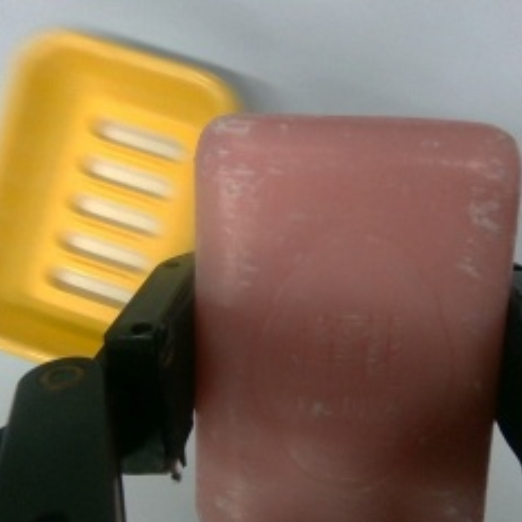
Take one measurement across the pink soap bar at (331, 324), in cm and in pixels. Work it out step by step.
Actual size ≈ 4.5 cm
Edges: (198, 324), (503, 324)
Size in the image = 503 - 198 = 305 px
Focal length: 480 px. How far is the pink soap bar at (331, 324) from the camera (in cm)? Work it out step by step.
Distance = focal length · actual size / size in the image = 480 · 4.5 / 305 = 7.1 cm
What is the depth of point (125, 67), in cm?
18.9
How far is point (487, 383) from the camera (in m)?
0.07
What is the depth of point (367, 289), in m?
0.07
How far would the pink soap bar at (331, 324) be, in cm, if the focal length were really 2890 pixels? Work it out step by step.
Distance = focal length · actual size / size in the image = 2890 · 4.5 / 305 = 42.6 cm
